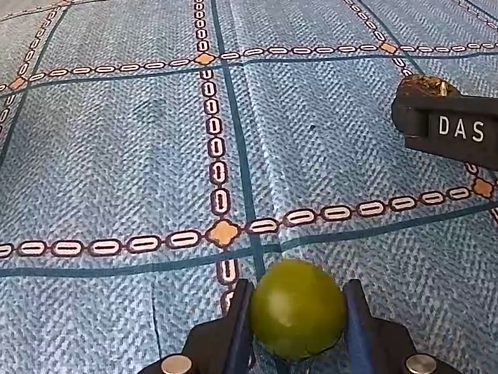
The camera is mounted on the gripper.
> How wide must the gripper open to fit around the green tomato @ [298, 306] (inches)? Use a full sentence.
The green tomato @ [298, 306] is roughly 1.1 inches across.
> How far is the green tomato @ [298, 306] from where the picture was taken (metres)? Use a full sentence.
From where the picture was taken, the green tomato @ [298, 306] is about 0.104 metres away.
